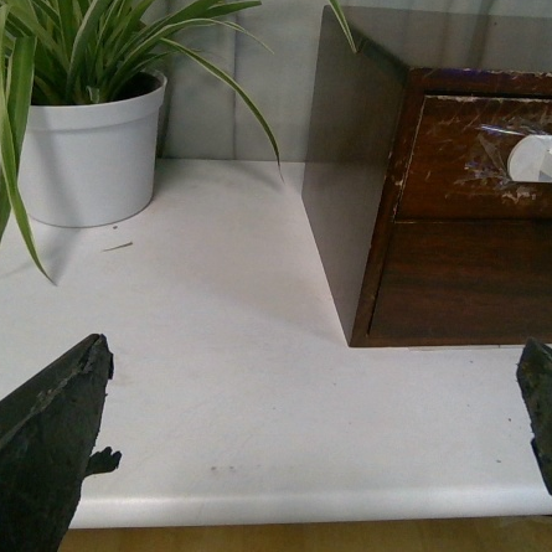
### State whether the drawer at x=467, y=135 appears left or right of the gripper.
right

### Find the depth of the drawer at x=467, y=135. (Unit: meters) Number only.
0.285

